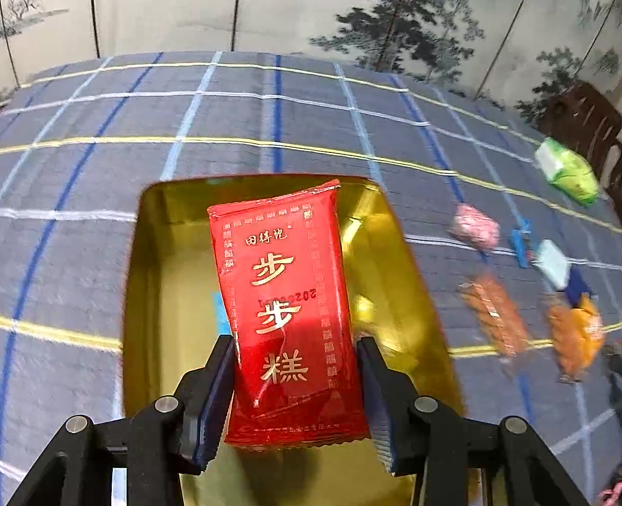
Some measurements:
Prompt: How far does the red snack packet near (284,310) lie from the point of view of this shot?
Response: 10.2 centimeters

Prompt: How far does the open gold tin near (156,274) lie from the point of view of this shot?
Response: 19.9 centimeters

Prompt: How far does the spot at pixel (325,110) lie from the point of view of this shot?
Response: 38.0 centimeters

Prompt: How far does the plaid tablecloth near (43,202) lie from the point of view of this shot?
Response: 21.9 centimeters

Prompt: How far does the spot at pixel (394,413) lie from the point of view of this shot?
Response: 7.1 centimeters

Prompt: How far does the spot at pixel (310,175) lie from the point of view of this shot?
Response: 22.4 centimeters

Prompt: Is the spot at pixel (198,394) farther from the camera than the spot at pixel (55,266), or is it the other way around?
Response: the spot at pixel (55,266)

